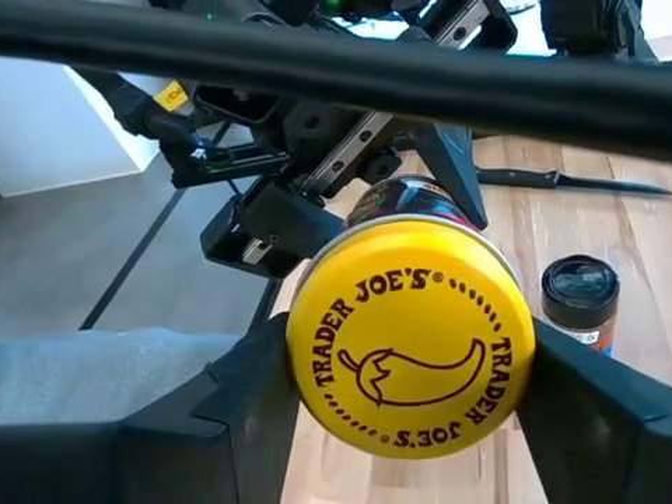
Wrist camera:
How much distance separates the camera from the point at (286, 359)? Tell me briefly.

The point at (286, 359) is at a depth of 8.7 centimeters.

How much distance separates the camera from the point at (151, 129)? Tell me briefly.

The point at (151, 129) is at a depth of 71.4 centimeters.

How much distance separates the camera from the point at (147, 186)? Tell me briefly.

The point at (147, 186) is at a depth of 279.0 centimeters.

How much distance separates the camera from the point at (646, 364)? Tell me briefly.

The point at (646, 364) is at a depth of 32.3 centimeters.

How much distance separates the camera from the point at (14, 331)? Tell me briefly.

The point at (14, 331) is at a depth of 214.3 centimeters.

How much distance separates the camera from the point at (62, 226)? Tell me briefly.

The point at (62, 226) is at a depth of 278.7 centimeters.

